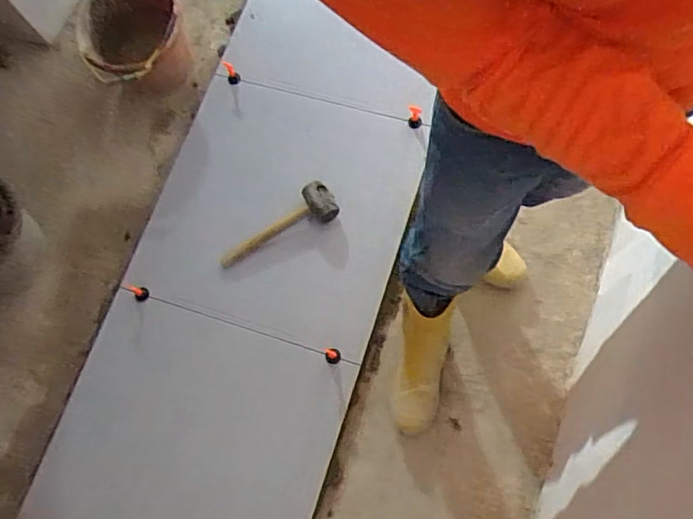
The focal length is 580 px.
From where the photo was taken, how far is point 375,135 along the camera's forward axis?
55.12 inches

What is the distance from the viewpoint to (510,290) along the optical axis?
1.301 metres

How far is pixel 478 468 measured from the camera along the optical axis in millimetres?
1205

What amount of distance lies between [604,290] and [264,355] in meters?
0.781

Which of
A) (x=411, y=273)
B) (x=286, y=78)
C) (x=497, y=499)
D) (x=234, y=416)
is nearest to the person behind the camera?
(x=411, y=273)

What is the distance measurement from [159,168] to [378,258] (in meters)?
0.670

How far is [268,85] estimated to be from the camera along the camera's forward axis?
1.463 meters

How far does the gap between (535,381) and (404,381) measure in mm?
292

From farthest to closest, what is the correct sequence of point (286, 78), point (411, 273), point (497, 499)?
1. point (286, 78)
2. point (497, 499)
3. point (411, 273)

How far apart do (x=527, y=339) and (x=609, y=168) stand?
2.970ft

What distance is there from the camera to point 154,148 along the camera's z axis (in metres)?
1.564

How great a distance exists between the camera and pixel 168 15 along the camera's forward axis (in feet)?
5.129

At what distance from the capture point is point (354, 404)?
1253 mm

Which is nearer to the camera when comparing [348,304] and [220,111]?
[348,304]

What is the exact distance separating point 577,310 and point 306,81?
83.5 cm

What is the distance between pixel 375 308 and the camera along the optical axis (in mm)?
1312

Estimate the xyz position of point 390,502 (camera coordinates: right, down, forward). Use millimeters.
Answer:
(92, 508, 1220)

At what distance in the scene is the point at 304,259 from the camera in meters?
1.351

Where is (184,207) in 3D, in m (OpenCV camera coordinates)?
(-0.400, -0.127, 1.439)

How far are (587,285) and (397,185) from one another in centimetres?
48.3

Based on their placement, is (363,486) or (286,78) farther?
(286,78)

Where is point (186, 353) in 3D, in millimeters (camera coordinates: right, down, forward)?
(-360, 212, 1310)

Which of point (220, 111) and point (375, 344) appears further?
point (220, 111)
